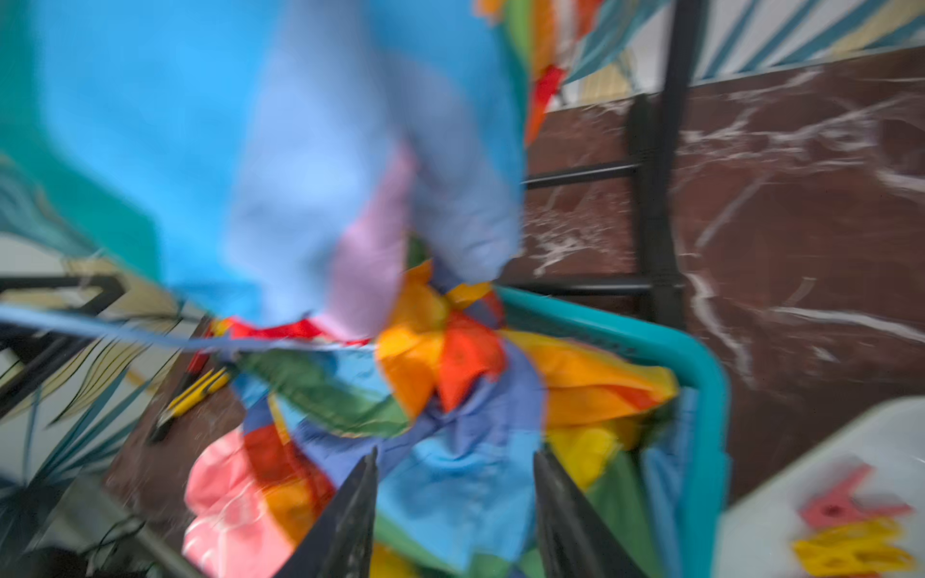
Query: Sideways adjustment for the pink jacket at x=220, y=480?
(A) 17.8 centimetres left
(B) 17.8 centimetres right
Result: A
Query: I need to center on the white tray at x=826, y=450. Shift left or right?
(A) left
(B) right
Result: B
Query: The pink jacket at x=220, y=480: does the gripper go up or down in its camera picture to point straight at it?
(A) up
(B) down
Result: B
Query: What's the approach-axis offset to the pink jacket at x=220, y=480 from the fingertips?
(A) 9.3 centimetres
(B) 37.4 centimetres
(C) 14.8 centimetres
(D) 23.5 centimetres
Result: A
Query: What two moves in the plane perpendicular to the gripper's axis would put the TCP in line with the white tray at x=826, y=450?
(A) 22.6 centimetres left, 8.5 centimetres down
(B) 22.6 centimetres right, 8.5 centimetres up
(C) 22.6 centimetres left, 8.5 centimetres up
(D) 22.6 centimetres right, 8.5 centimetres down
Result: D
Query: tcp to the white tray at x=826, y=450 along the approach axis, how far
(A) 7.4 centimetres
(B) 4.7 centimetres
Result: A
